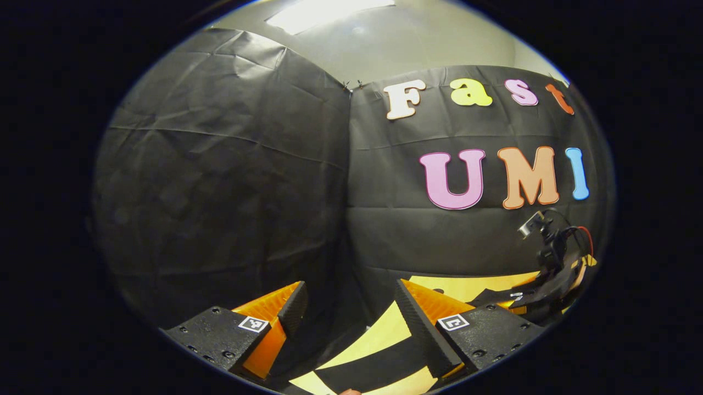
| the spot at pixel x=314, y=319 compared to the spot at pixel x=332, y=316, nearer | the spot at pixel x=314, y=319 |
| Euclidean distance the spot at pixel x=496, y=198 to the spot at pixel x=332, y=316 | 40.3 in |
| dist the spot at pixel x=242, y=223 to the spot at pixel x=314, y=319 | 23.4 in |
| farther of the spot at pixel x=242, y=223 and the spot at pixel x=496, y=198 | the spot at pixel x=496, y=198 |
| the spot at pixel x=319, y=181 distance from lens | 28.5 in |
